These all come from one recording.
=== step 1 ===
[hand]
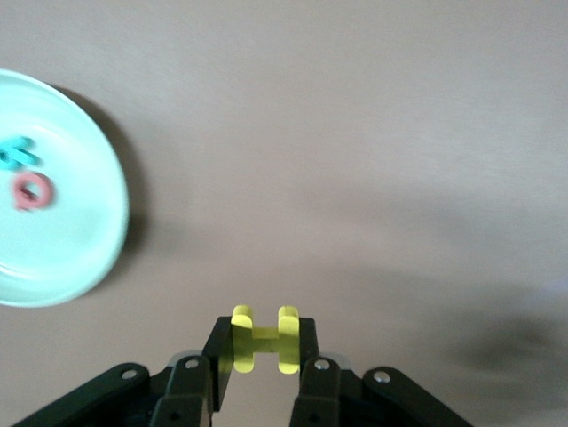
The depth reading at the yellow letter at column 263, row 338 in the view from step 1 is 151 mm.
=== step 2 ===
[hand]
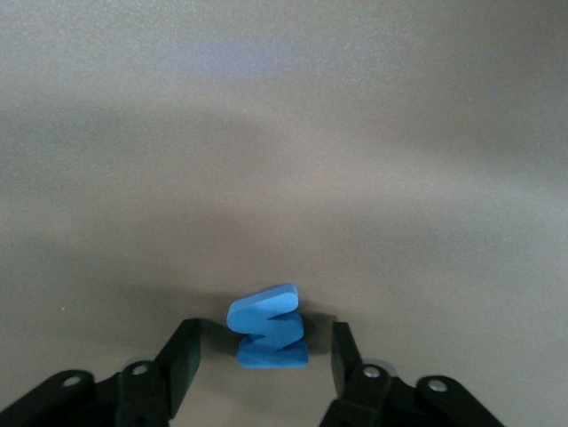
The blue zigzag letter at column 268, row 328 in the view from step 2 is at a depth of 143 mm.
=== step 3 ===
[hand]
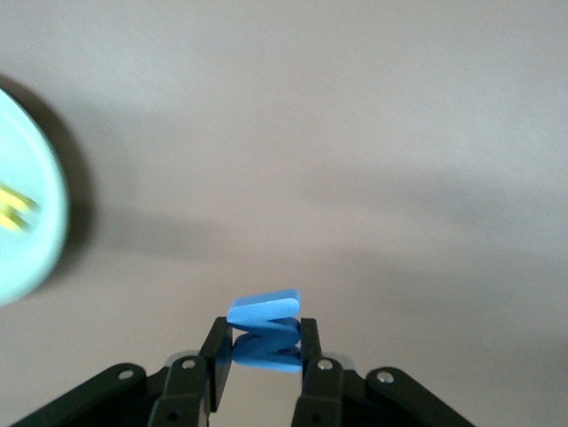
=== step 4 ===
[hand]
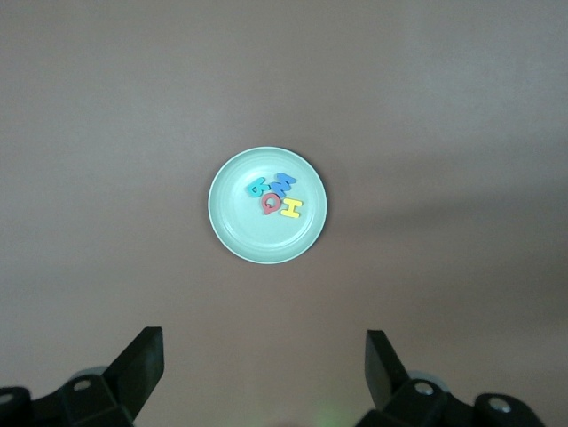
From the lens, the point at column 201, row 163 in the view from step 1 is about 304 mm away.
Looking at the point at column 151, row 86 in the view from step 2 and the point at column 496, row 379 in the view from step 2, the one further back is the point at column 496, row 379 in the view from step 2.
